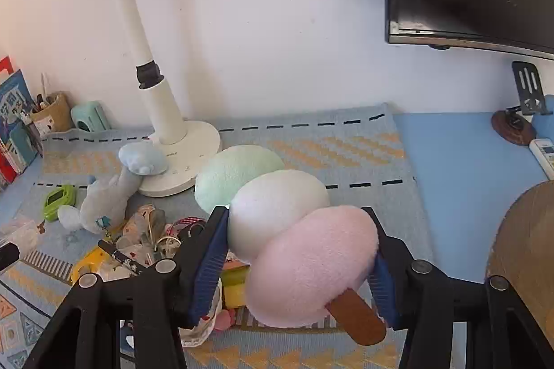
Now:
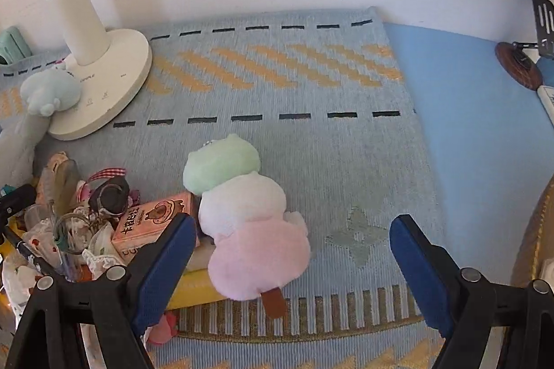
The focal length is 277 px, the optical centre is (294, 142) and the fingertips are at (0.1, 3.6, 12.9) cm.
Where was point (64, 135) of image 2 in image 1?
[153, 192]
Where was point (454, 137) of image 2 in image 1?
[446, 194]
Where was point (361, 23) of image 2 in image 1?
[376, 117]
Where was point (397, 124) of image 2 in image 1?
[400, 189]
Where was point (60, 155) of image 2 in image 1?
[149, 206]
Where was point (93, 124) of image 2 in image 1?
[178, 187]
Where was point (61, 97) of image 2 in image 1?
[154, 164]
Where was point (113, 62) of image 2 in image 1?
[192, 145]
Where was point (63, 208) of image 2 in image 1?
[155, 239]
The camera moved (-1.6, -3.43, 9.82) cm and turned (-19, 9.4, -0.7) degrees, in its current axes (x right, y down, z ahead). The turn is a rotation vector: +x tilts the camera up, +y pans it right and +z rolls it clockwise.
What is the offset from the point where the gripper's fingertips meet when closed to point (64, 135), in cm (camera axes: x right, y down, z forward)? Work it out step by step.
Same point in image 1: (153, 192)
Lens distortion: too large to triangulate
Depth ≈ 19.9 cm
Right of the camera ≈ -22.3 cm
Down from the camera ≈ -0.7 cm
Offset = (right, down, depth) - fingertips = (-22.3, -0.7, 19.9) - (0.1, 3.6, 12.9) = (-22.4, -4.3, 7.0) cm
If I closed now, would that point be between the fingertips? no
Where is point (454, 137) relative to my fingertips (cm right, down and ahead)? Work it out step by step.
Same point in image 1: (446, 194)
Lens distortion: large, but it has little effect on this depth
Corrected for the turn = (446, 194) rotated by (19, -9.4, 0.7) degrees = (390, 102)
Disparity in x = 390 - 454 = -64 px
Pixels from centre = 390 - 294 = 96 px
Depth = (focal length × move right - pixels from centre × move ahead) / disparity = (277 × (-1.6) - 96 × 9.82) / (-64) = (-443.2 - 942.72) / (-64) = -1385.92 / (-64) = 21.7 cm
Right of the camera ≈ 14.3 cm
Down from the camera ≈ -0.5 cm
Offset = (right, down, depth) - fingertips = (14.3, -0.5, 21.7) - (0.1, 3.6, 12.9) = (14.2, -4.1, 8.8) cm
If I closed now, would that point be between the fingertips? no
